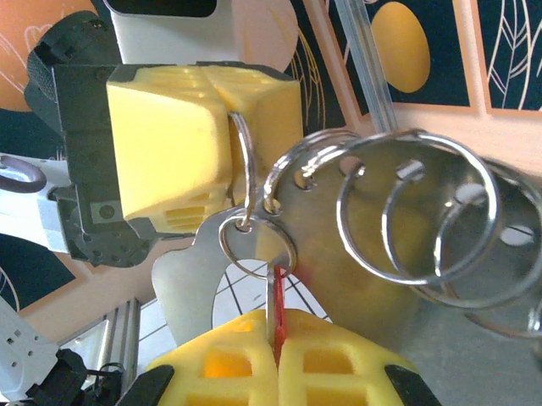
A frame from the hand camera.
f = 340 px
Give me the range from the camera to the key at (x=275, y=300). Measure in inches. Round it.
Close to 3 inches.
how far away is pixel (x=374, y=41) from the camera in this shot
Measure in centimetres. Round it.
The depth is 72 centimetres.
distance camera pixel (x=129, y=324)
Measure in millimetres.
Its depth is about 682 millimetres.
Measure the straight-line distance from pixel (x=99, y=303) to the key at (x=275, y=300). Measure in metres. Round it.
Straight line: 0.79 metres.
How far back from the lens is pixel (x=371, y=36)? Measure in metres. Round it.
It's 0.72 metres away.
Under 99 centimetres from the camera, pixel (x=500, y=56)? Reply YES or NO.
YES
